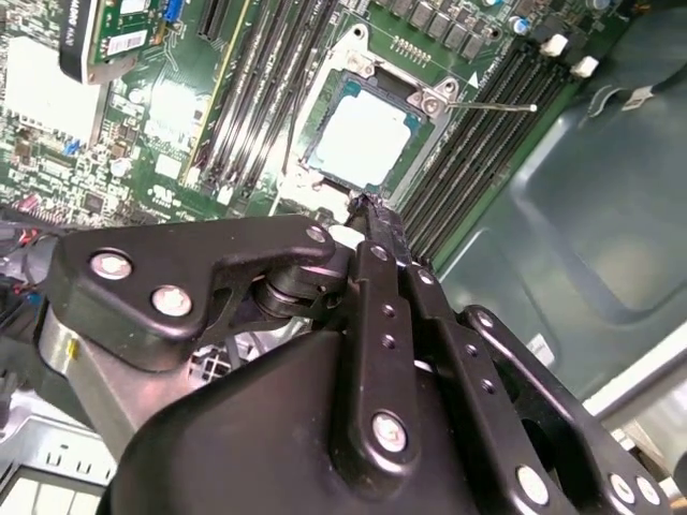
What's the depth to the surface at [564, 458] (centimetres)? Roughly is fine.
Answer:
9 centimetres
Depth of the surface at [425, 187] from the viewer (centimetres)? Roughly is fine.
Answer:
26 centimetres
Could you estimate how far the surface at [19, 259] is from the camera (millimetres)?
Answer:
277 millimetres
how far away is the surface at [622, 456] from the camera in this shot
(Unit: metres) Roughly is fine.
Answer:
0.09 metres
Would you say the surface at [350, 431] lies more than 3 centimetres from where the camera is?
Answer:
yes
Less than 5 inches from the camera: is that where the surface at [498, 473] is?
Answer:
yes
